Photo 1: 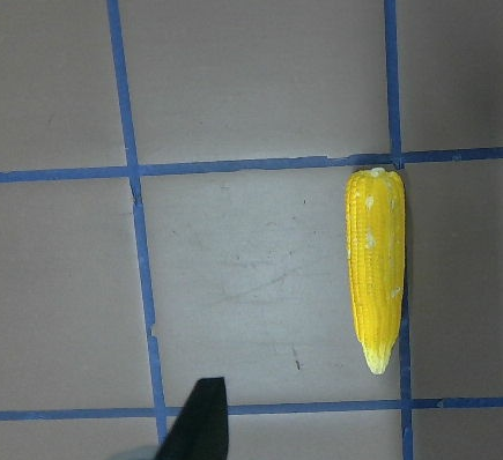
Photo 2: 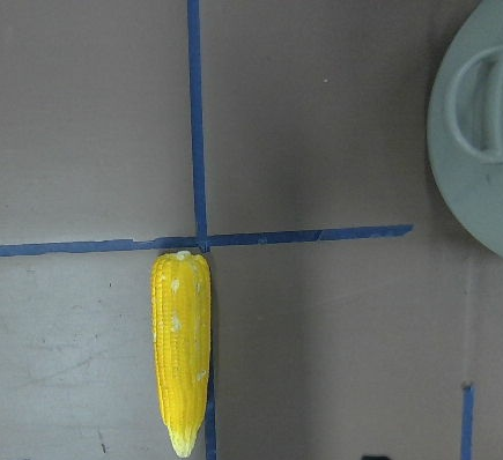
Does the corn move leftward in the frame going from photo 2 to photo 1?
no

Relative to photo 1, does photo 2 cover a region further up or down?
up

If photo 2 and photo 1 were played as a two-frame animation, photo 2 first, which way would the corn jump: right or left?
right

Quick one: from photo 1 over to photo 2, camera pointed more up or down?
up

